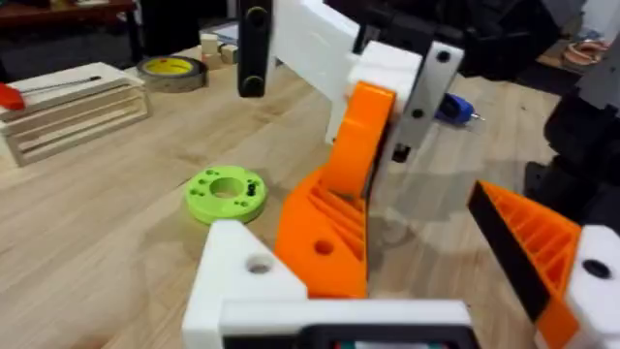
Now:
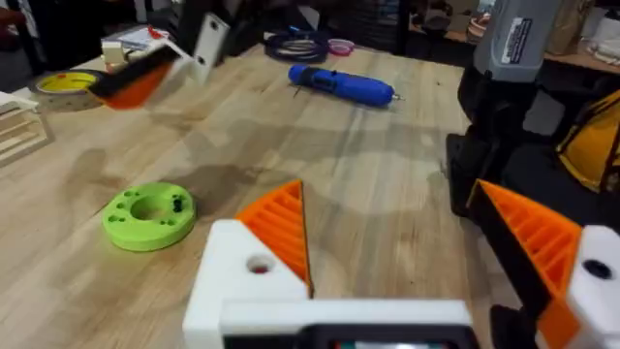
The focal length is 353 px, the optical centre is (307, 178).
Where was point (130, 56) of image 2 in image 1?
[222, 49]
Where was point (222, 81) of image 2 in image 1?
[299, 82]
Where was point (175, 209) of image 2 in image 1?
[249, 193]
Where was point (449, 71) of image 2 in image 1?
[537, 96]
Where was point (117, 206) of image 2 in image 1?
[199, 182]
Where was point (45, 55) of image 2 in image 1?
[144, 41]
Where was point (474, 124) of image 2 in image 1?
[561, 154]
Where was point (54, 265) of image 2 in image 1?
[142, 224]
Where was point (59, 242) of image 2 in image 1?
[147, 205]
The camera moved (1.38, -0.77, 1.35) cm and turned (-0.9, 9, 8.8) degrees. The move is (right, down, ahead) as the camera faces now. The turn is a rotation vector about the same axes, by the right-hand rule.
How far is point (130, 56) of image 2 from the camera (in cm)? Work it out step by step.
Match in image 1: (222, 49)
Lens distortion: small
With the camera's turn undone = (222, 49) rotated by (0.9, -9, -8.8) degrees = (139, 55)
Shift in x = 139 − 130 = 9 px, too small to triangulate
Estimated depth ≈ 66.7 cm
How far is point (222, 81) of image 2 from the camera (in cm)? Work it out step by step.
Match in image 1: (299, 82)
Lens distortion: small
With the camera's turn undone = (299, 82) rotated by (0.9, -9, -8.8) degrees = (227, 81)
Shift in x = 227 − 222 = 5 px, too small to triangulate
Estimated depth ≈ 68.1 cm
